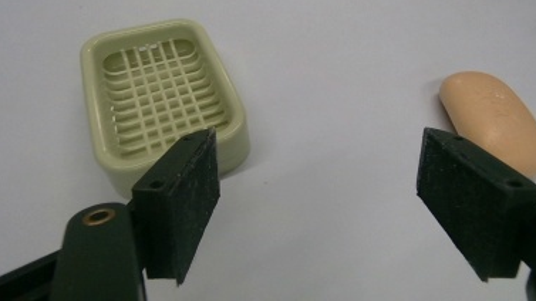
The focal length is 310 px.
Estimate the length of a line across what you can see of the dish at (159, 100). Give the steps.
True span ≈ 8.3 cm
Edge pixels: (89, 121), (232, 86)
Apparent span = √((232 − 89)² + (121 − 86)²) = 147 px
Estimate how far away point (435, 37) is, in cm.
29.8
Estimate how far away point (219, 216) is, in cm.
17.9
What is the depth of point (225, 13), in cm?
29.5
